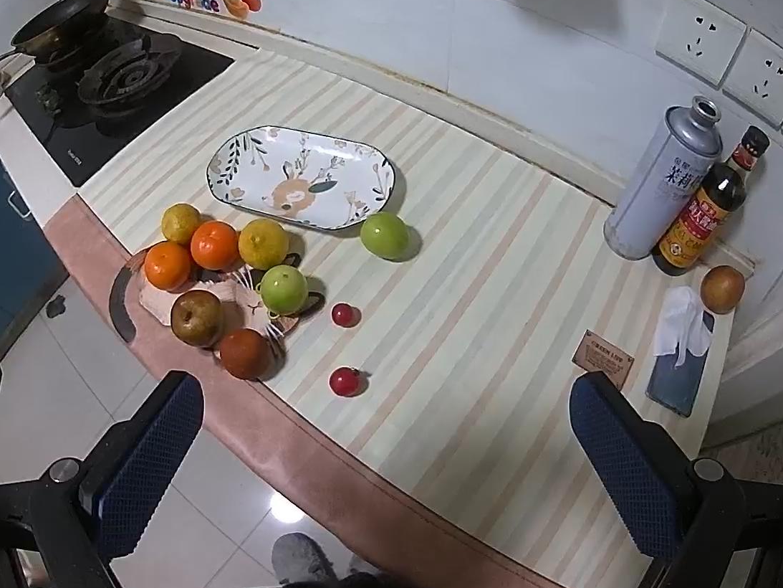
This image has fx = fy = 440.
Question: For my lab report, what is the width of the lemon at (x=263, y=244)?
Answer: Somewhere near 6.0 centimeters.

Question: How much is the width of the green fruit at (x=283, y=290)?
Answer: That'd be about 5.5 centimeters.

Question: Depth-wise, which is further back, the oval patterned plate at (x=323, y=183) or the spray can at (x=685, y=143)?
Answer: the oval patterned plate

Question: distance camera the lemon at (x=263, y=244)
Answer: It's about 49.9 centimeters away.

